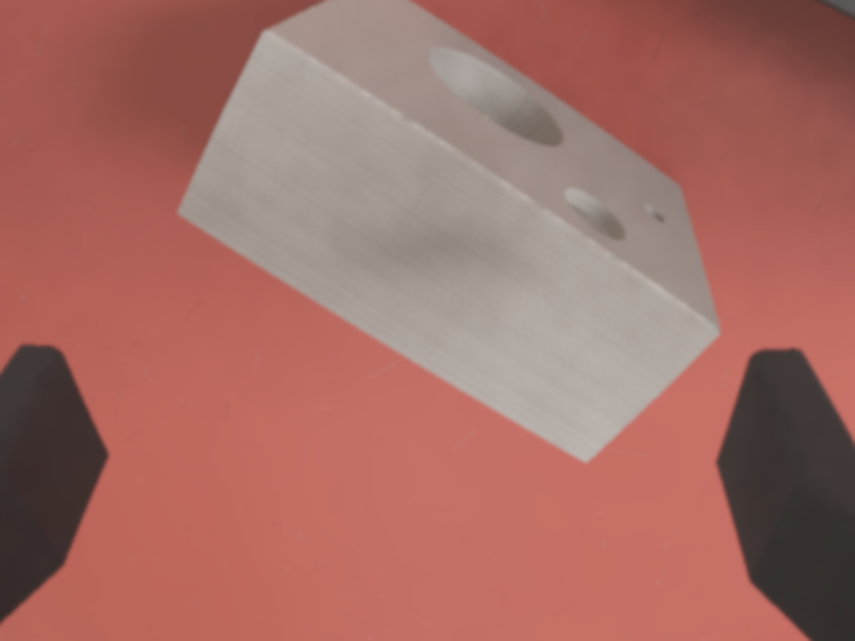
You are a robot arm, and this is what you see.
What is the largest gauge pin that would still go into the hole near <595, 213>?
approximately 1.5 centimetres
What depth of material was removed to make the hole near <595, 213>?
approximately 0.3 centimetres
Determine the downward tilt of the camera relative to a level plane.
approximately 56 deg
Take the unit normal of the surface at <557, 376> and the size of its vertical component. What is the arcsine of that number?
approximately 90 deg
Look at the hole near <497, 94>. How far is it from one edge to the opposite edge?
approximately 3.6 centimetres
